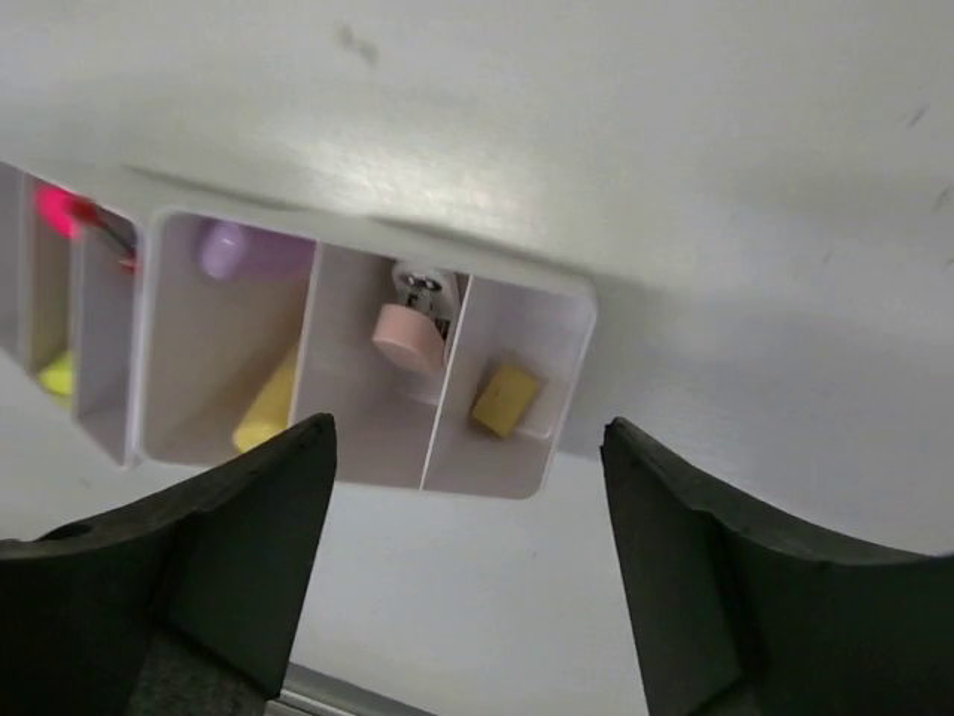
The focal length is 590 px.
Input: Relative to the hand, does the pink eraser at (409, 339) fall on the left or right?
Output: left
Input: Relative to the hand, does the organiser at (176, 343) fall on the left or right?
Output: left
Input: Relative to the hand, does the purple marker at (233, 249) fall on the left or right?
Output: left
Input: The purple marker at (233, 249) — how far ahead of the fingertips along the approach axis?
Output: 7.4 cm
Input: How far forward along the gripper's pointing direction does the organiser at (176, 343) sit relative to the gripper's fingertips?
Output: 5.6 cm
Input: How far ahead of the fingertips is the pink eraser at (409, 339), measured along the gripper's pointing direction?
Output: 7.3 cm
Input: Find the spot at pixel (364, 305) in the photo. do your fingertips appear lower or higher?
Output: lower
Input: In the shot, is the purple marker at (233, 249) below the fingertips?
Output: no
